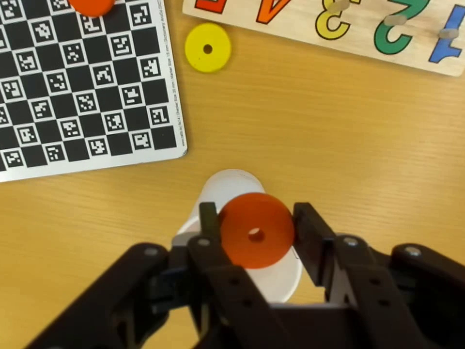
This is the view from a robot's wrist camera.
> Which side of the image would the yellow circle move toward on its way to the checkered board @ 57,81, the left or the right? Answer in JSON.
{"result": "left"}
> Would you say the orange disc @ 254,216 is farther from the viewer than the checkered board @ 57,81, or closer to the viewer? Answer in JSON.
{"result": "closer"}
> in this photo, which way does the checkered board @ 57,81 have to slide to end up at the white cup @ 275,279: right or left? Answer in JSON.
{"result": "right"}
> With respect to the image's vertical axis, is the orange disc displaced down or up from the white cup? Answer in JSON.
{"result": "up"}
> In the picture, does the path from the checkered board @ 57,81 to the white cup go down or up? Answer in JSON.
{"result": "down"}
